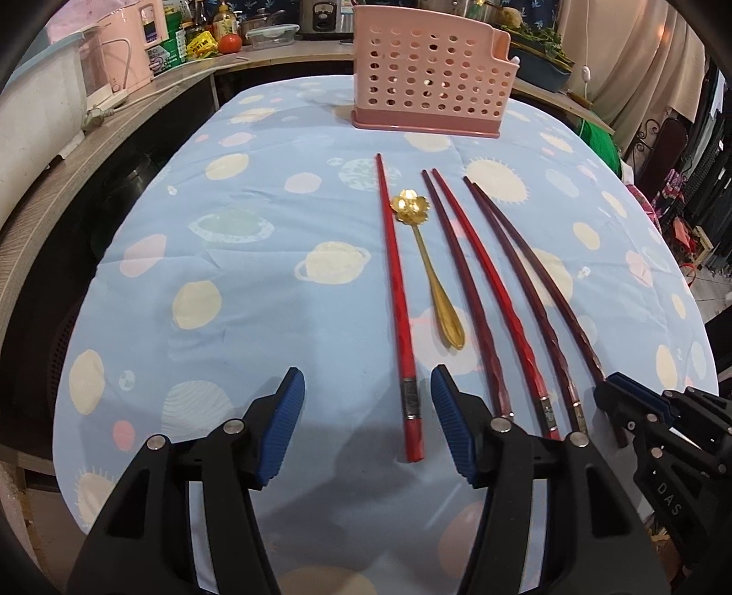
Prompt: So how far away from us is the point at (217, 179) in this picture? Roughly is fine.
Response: 22 cm.

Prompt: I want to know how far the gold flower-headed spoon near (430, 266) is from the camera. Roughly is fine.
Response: 17 cm.

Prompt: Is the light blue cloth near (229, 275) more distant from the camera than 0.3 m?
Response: No.

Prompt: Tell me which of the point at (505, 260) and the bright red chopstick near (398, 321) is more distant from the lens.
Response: The point at (505, 260).

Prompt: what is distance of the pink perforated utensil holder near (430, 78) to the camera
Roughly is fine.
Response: 22 cm.

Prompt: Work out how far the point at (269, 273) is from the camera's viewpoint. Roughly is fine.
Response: 16 cm.

